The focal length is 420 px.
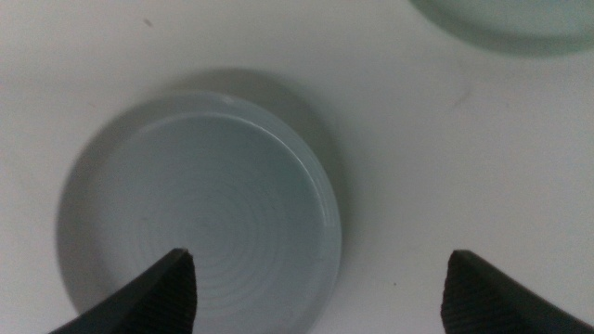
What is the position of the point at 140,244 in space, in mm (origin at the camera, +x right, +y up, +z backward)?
(-99, -50, -277)

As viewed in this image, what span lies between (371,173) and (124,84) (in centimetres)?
17.4

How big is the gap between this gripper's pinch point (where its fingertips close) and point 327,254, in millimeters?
149

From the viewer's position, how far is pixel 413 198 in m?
0.26

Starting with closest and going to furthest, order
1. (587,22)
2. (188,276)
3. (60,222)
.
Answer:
1. (188,276)
2. (587,22)
3. (60,222)

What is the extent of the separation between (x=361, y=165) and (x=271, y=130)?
2.43 inches

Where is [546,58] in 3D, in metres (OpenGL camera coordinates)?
(0.153, 0.066, -0.252)

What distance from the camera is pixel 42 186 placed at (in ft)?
0.94

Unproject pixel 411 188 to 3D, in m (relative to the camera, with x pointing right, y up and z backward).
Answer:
(0.076, -0.012, -0.263)

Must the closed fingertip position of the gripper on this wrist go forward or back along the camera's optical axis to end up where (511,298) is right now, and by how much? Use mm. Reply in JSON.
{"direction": "back", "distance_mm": 31}

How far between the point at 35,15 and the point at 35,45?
22 millimetres

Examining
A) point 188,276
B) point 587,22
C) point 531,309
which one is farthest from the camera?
point 587,22

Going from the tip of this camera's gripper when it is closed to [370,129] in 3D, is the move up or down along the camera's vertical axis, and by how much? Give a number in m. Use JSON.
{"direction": "up", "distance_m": 0.057}

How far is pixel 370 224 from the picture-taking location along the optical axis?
26.6 cm

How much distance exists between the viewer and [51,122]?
287 millimetres

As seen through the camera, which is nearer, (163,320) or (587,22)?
(163,320)

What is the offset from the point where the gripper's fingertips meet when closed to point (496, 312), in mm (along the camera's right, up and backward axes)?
(37, 1, 29)

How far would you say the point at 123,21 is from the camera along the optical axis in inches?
11.23

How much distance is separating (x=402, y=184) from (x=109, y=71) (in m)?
0.21

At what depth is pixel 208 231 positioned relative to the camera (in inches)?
10.71

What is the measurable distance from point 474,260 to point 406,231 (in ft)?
0.52

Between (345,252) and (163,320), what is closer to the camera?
(163,320)

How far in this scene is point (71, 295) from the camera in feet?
0.92

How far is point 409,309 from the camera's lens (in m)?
0.26

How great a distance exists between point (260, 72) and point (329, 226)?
10.9 centimetres

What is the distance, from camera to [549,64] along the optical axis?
0.25m

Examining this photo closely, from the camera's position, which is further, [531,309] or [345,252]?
[345,252]
